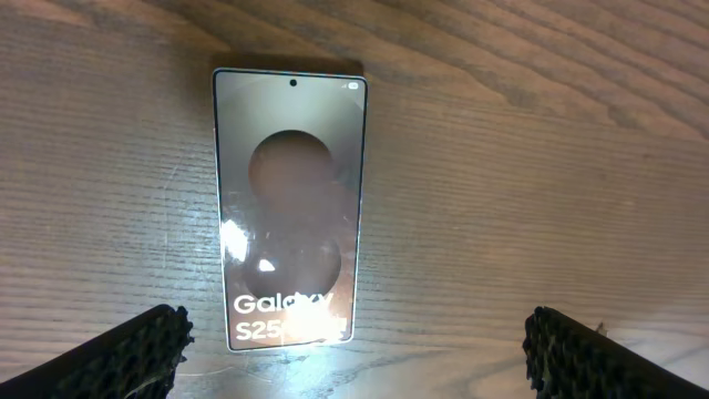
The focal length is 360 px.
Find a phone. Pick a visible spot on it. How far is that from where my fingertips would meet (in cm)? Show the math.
Where the fingertips would meet: at (353, 327), depth ≈ 9.5 cm
Phone: at (289, 114), depth ≈ 18.5 cm
Forward = object depth − fingertip depth = 18.5 − 9.5 = 9.0 cm
Right of the fingertips ≈ -3.4 cm
Down from the fingertips ≈ -7.8 cm
Straight-line distance = √(forward² + right² + down²) = √(9.0² + (-3.4)² + (-7.8)²) = 12.4 cm
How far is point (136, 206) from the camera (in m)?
0.186
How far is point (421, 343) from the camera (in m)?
0.259
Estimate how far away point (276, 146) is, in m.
0.189
